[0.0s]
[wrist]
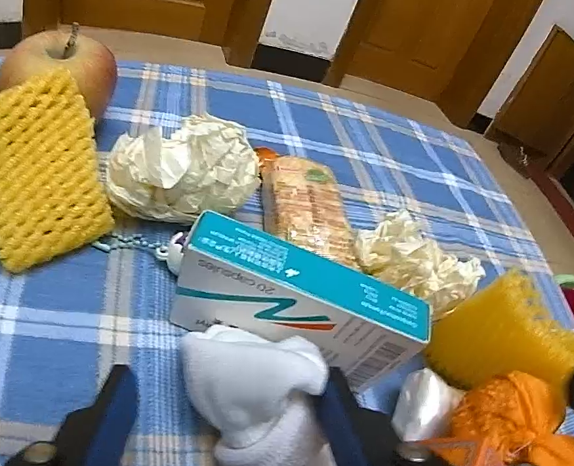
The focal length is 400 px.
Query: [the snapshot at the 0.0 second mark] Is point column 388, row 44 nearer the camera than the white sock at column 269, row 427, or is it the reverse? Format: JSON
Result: {"result": "white sock at column 269, row 427"}
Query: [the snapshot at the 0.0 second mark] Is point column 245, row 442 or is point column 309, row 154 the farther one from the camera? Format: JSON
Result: {"result": "point column 309, row 154"}
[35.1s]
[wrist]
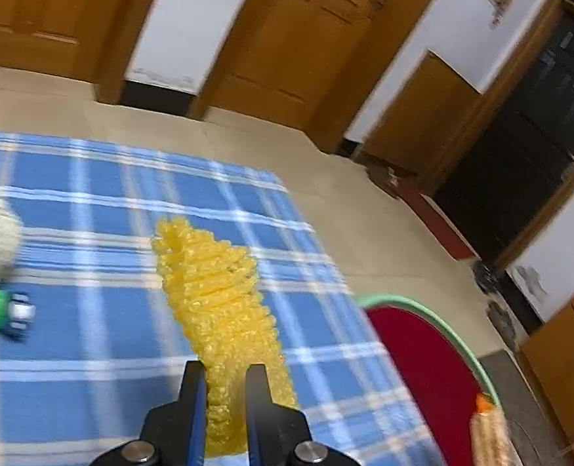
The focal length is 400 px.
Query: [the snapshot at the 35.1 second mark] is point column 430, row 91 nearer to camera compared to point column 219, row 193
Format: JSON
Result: {"result": false}
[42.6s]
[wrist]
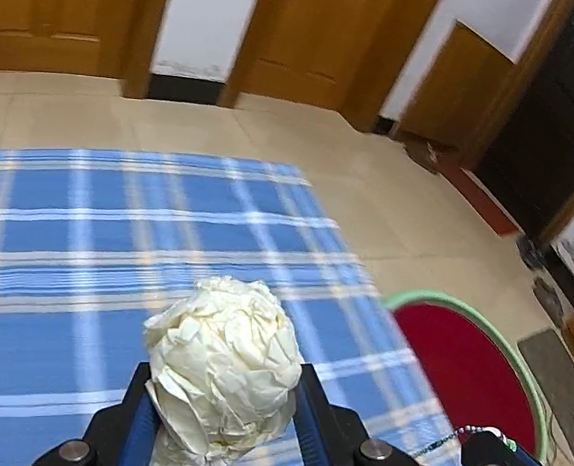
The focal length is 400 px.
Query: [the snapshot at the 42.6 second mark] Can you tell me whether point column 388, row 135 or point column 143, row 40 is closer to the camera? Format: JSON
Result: {"result": "point column 143, row 40"}
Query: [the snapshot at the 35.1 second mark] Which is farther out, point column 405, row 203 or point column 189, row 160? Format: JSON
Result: {"result": "point column 405, row 203"}
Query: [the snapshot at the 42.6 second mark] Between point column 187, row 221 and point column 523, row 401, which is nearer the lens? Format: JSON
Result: {"result": "point column 187, row 221"}
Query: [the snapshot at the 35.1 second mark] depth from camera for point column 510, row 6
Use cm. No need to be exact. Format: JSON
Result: {"result_cm": 210}
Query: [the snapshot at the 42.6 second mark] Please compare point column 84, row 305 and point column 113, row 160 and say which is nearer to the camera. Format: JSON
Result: {"result": "point column 84, row 305"}
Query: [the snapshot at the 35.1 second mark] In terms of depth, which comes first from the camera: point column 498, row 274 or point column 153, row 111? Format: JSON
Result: {"result": "point column 153, row 111"}
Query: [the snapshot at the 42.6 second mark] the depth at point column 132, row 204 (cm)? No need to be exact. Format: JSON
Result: {"result_cm": 31}
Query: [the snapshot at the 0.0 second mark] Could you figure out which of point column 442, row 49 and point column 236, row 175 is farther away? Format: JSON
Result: {"result": "point column 442, row 49"}
